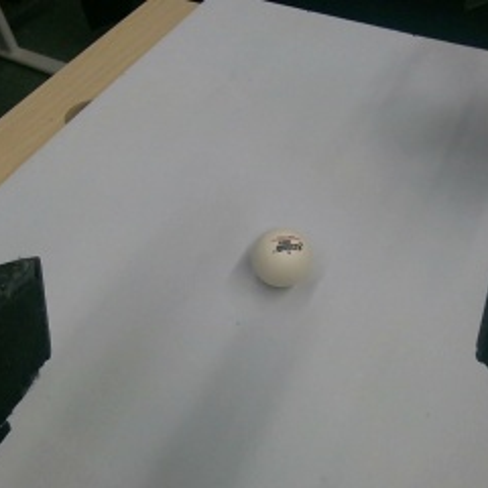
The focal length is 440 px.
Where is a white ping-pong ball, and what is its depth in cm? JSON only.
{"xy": [281, 249], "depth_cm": 28.6}
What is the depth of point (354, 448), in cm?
25.3
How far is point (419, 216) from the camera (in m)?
0.345
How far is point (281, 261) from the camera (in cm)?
28.5
